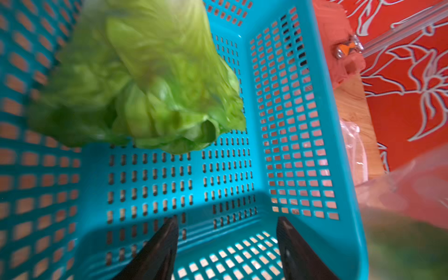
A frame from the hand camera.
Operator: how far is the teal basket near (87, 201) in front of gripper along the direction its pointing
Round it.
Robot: ~3 cm
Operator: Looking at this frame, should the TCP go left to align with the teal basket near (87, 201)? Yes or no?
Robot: yes
